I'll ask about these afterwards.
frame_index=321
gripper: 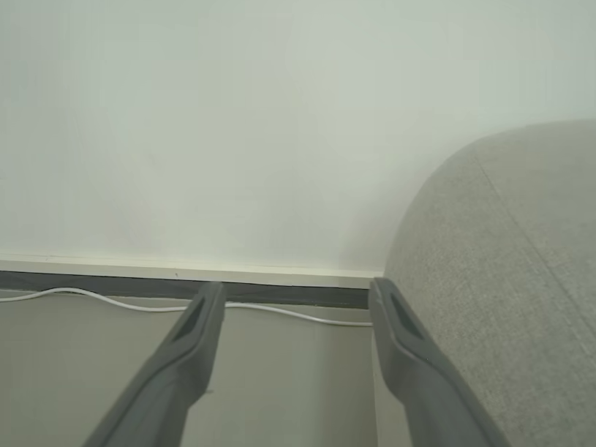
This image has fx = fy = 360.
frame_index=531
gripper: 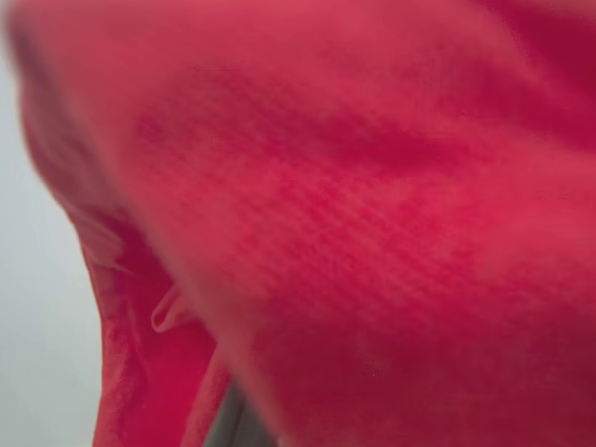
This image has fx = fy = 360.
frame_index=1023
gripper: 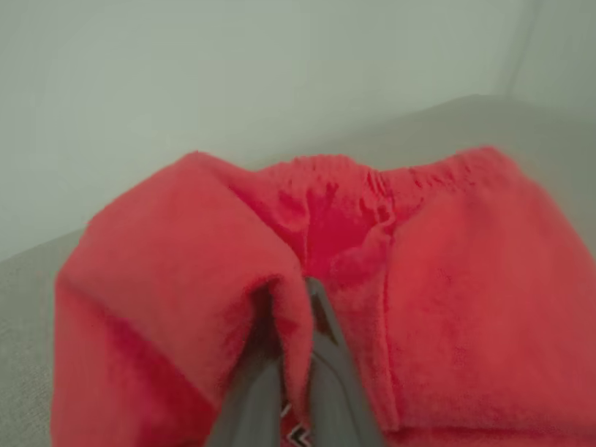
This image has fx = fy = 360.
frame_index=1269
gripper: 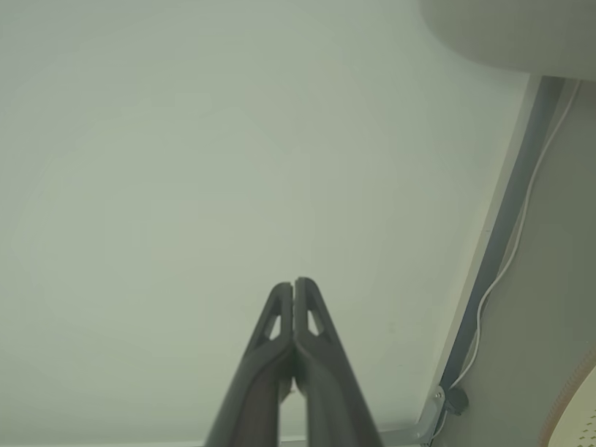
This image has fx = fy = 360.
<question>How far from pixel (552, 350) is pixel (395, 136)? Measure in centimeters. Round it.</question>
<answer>My estimate is 48 centimeters.</answer>
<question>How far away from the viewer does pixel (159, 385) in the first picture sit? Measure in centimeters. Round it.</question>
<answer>It's about 7 centimeters away.</answer>
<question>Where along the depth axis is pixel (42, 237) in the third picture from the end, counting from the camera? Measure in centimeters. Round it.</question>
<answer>About 62 centimeters from the camera.</answer>
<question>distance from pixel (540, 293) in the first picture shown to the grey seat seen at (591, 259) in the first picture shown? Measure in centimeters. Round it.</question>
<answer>They're about 2 centimeters apart.</answer>
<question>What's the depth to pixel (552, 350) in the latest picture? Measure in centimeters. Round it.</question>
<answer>Its depth is about 62 centimeters.</answer>
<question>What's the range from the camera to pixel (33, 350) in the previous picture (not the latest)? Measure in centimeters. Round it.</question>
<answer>The camera is 19 centimeters from pixel (33, 350) in the previous picture (not the latest).</answer>
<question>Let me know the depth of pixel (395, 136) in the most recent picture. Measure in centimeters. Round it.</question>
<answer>It's about 66 centimeters away.</answer>
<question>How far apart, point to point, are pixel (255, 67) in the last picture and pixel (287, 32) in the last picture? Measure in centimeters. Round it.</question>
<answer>Around 7 centimeters, point to point.</answer>
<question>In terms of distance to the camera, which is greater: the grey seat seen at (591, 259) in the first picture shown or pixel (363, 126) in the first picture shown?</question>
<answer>Pixel (363, 126) in the first picture shown sits farther back.</answer>
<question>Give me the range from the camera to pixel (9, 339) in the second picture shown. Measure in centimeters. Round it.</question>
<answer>Roughly 64 centimeters.</answer>
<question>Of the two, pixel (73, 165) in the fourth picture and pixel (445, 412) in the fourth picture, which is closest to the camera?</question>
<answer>Pixel (73, 165) in the fourth picture is closer to the camera.</answer>
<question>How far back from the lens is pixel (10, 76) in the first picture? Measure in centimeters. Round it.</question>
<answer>Its depth is about 42 centimeters.</answer>
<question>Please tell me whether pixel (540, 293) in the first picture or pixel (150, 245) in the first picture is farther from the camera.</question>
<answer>pixel (150, 245) in the first picture</answer>
